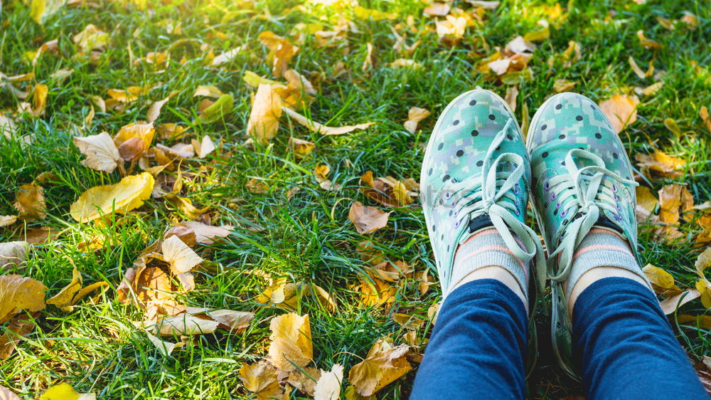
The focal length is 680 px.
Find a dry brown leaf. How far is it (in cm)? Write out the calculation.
Position in the image: (321, 126)
Endpoints: (284, 111), (374, 123)
Span in the image = √((374 - 284)² + (123 - 111)²) = 91 px
Physical span ≈ 9.4 cm
Depth = focal length · physical span / span in the image = 680 · 9.4 / 91 = 70.2 cm
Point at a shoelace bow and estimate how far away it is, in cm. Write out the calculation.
Position in the image: (495, 205)
Endpoints: (484, 156), (541, 287)
Span in the image = √((541 - 484)² + (287 - 156)²) = 143 px
Physical span ≈ 12.2 cm
Depth = focal length · physical span / span in the image = 680 · 12.2 / 143 = 58.0 cm
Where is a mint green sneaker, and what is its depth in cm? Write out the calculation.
Position in the image: (577, 193)
Endpoints: (571, 374), (579, 95)
Span in the image = √((579 - 571)² + (374 - 95)²) = 279 px
Physical span ≈ 24.9 cm
Depth = focal length · physical span / span in the image = 680 · 24.9 / 279 = 60.7 cm
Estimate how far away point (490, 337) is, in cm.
46.1
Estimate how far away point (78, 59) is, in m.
0.77
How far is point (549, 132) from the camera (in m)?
0.65
